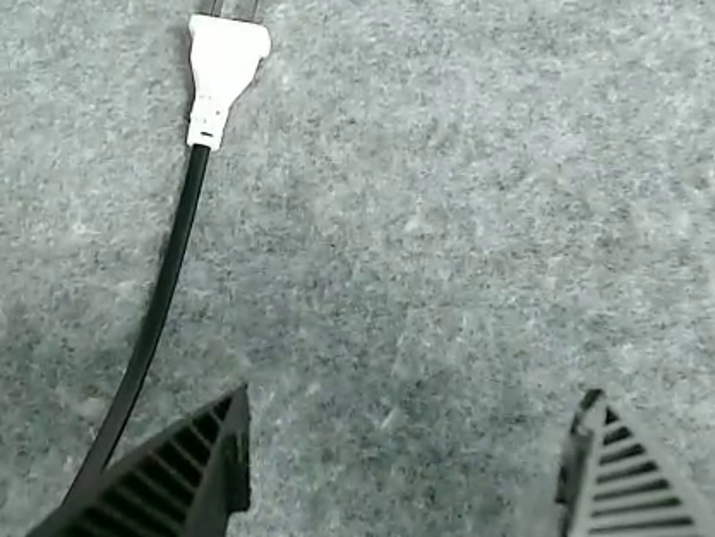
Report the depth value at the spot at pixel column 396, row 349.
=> Approximately 210 millimetres.
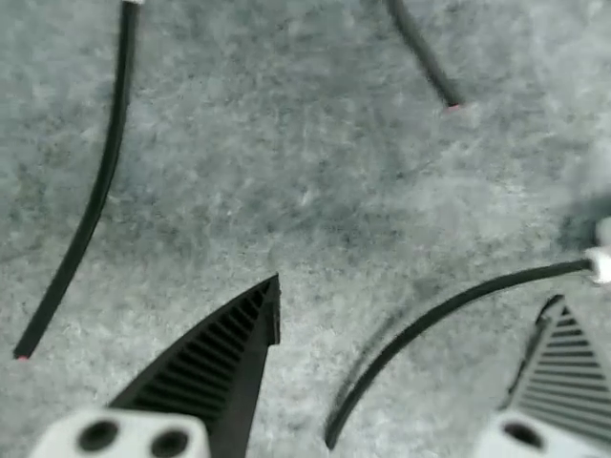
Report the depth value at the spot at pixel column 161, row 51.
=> Approximately 152 millimetres.
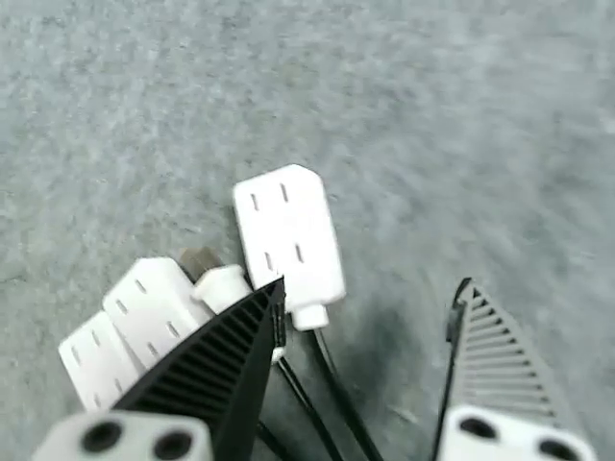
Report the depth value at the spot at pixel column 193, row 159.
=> Approximately 186 millimetres.
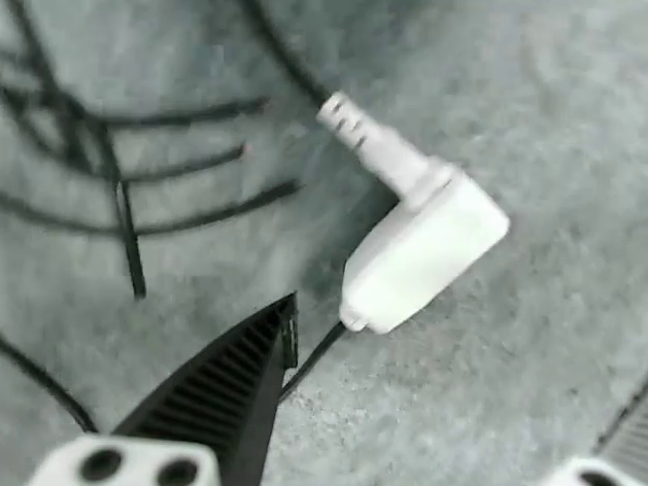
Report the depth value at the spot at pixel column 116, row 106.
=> Approximately 144 millimetres.
